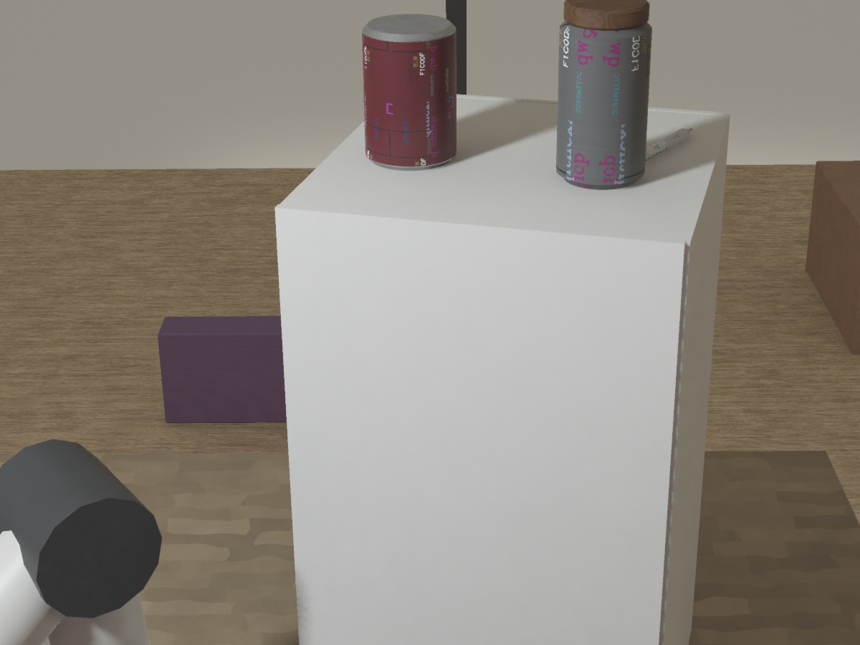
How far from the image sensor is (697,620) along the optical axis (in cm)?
159.3

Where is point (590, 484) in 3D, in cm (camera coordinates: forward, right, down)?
(117.6, 12.2, 12.4)

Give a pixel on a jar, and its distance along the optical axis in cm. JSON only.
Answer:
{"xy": [603, 92], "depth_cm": 114.0}

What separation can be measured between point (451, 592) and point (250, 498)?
0.61 m

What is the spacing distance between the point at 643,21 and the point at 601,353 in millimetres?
247

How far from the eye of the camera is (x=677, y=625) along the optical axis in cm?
136.4

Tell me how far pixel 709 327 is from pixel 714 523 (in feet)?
1.51

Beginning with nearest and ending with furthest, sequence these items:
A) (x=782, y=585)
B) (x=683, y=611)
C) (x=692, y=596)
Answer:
(x=683, y=611)
(x=692, y=596)
(x=782, y=585)

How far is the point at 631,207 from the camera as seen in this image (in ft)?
3.75

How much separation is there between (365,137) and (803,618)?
72.7 cm

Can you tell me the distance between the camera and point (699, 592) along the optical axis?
5.375 ft

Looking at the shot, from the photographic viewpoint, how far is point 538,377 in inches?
45.25

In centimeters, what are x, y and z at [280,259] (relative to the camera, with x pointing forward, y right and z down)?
(116.6, -11.3, -4.8)

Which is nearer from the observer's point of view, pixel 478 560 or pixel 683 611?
pixel 478 560

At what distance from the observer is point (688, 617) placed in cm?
150.7

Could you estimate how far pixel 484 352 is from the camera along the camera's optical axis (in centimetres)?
115.3

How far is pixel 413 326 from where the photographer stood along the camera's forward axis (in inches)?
45.65

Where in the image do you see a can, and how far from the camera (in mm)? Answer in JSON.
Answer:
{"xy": [410, 91], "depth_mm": 1191}

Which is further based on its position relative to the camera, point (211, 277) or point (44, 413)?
point (211, 277)
